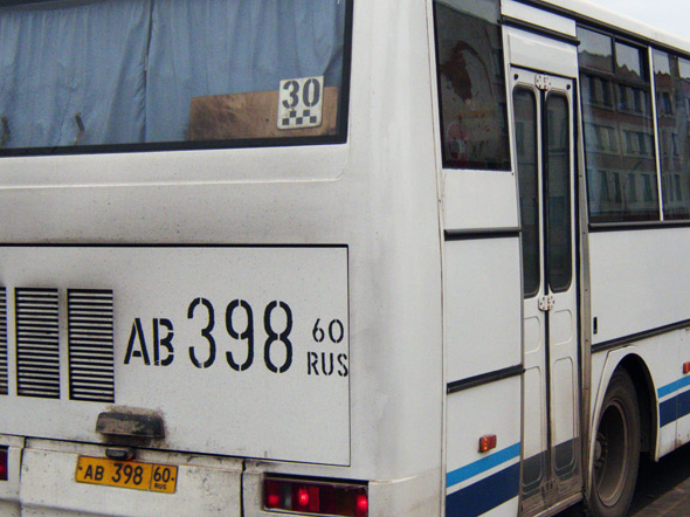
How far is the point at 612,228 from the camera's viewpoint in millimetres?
6437

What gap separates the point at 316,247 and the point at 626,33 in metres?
3.20

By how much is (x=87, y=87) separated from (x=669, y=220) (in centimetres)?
387

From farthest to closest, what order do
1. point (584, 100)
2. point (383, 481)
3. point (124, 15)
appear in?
point (584, 100)
point (124, 15)
point (383, 481)

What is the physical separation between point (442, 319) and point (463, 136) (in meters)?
0.83

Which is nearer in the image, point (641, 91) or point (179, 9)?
point (179, 9)

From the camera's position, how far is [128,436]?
500cm

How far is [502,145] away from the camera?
5.25 m

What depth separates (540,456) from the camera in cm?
561

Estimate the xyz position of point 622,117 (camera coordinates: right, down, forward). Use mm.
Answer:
(1635, -830, 6774)

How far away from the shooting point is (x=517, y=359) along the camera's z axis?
5329mm

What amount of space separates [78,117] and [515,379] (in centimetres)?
232

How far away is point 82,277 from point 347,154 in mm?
1414

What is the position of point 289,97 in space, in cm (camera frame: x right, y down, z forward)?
(-23, -66, 476)

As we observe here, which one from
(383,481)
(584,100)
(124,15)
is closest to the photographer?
(383,481)

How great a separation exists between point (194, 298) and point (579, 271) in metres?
2.17

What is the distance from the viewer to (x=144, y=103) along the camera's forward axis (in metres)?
5.13

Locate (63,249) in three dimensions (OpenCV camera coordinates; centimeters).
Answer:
(-125, -4, 521)

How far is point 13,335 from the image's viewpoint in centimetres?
535

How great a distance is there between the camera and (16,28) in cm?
560

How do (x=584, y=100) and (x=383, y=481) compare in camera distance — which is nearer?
(x=383, y=481)

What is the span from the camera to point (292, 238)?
4.63 meters
